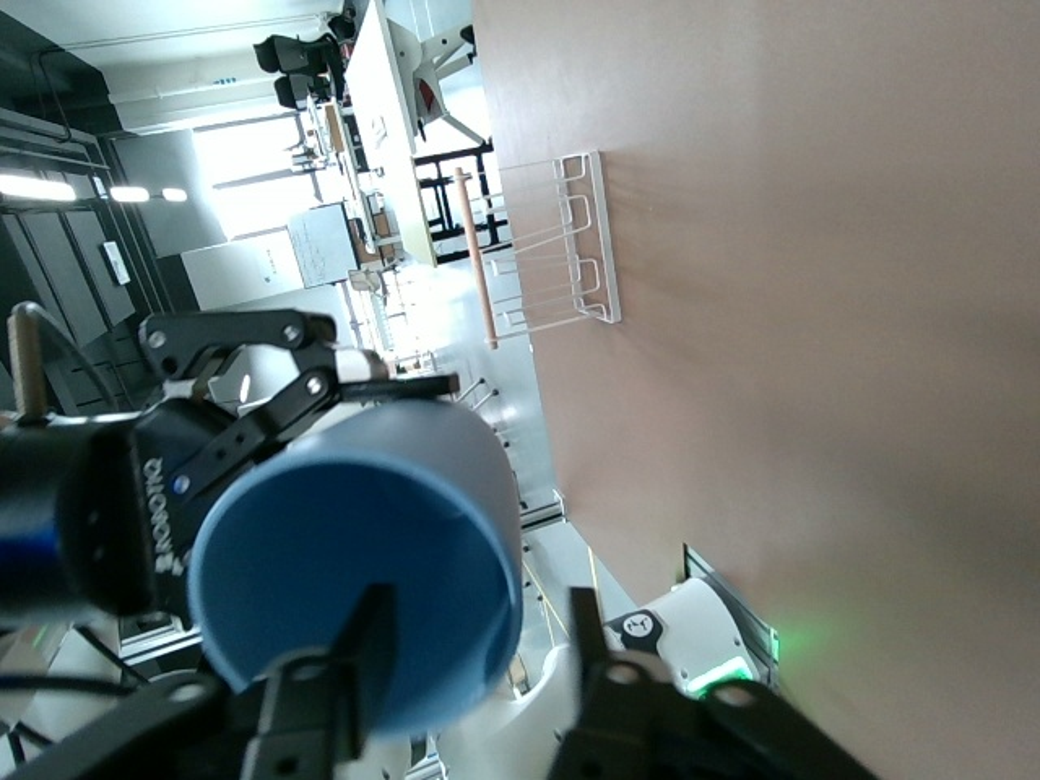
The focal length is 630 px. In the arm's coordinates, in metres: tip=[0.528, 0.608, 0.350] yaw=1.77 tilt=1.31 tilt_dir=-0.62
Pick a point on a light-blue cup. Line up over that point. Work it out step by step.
Light-blue cup: at (398, 496)
Going straight down, the gripper lands at: (504, 613)
Gap right in the image: about -0.064 m
Gap up in the image: about -0.027 m, ignoring height (the point only appears above the landing spot because of the viewpoint)
Image right, in the arm's axes = (cos(yaw), sin(yaw)) = (cos(1.77), sin(1.77)) = (-0.198, 0.980)
Image up, in the arm's axes = (-sin(yaw), cos(yaw)) = (-0.980, -0.198)
Move = gap right * image right + gap up * image up = -0.064 * (-0.198, 0.980) + (-0.027) * (-0.980, -0.198) = (0.039, -0.057) m
Goal = tip + move = (0.528, 0.608) + (0.039, -0.057) = (0.567, 0.551) m
Length of the move = sqrt(0.039^2 + (-0.057)^2) = 0.069 m
Lined up before moving (within 0.02 m)? 0.069 >= 0.02, so no
